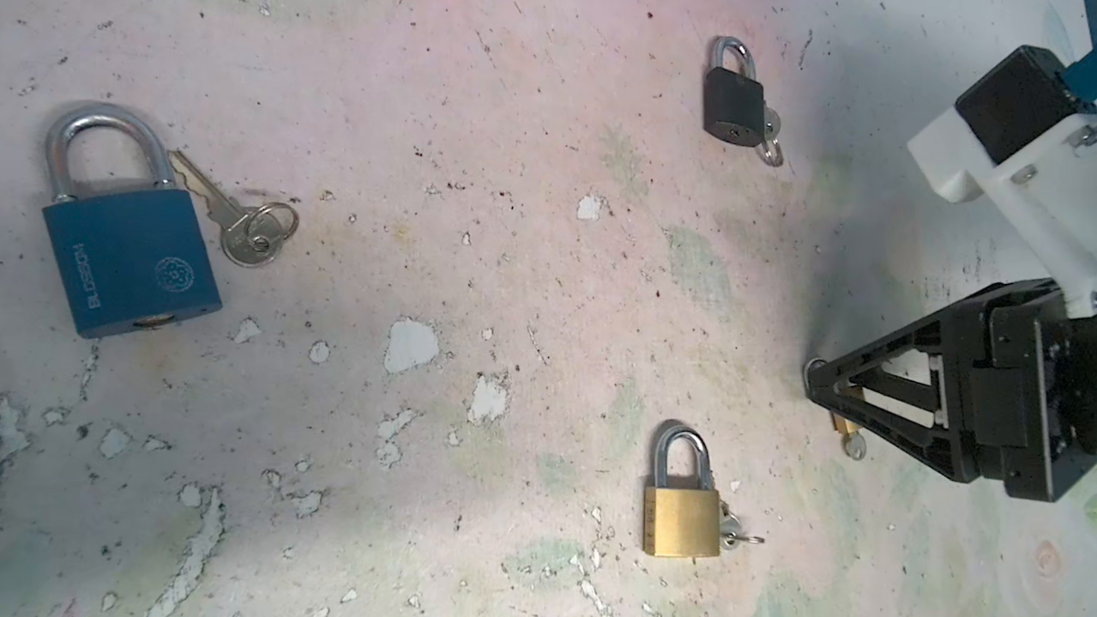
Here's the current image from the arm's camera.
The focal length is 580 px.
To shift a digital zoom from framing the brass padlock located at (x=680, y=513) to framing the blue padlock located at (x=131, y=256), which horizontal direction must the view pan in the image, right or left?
Left

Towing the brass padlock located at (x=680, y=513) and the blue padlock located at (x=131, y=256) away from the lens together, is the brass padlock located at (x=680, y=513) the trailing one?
No

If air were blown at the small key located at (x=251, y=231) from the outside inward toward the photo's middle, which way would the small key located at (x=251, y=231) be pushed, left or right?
Right

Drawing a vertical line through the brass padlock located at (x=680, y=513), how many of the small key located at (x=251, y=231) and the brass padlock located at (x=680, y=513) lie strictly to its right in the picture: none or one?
None

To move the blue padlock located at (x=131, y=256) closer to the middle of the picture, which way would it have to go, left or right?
Right

